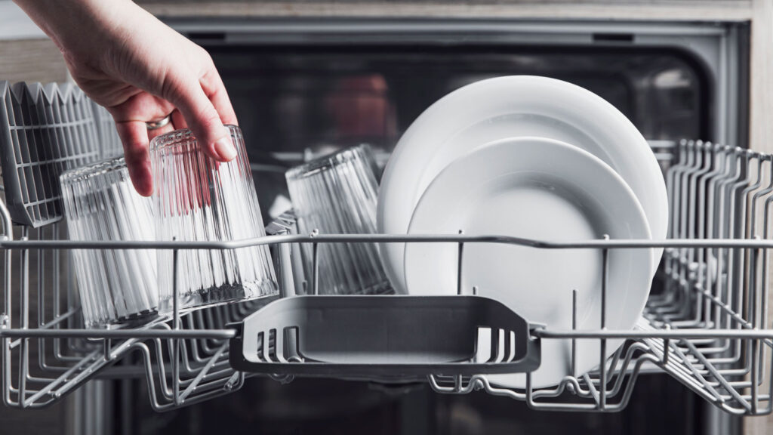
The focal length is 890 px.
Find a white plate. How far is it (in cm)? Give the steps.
Position in the image: (513, 120)
Edges: (388, 164), (636, 131)
Span in the image = sqrt((636 - 388)^2 + (164 - 131)^2) = 250 px
Physical span ≈ 18.0 cm
Depth = focal length * physical span / span in the image = 890 * 18.0 / 250 = 64.1 cm
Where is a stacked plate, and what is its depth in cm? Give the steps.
Position in the image: (527, 196)
Edges: (411, 127), (648, 291)
Span in the image = sqrt((648 - 411)^2 + (291 - 127)^2) = 288 px
Physical span ≈ 18.9 cm
Depth = focal length * physical span / span in the image = 890 * 18.9 / 288 = 58.4 cm
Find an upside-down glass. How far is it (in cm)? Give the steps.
Position in the image: (207, 218)
Edges: (185, 130), (226, 300)
Span in the image = sqrt((226 - 185)^2 + (300 - 130)^2) = 175 px
Physical span ≈ 11.1 cm
Depth = focal length * physical span / span in the image = 890 * 11.1 / 175 = 56.5 cm
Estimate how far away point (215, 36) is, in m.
0.777
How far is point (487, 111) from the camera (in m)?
0.647
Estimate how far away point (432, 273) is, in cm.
57.1
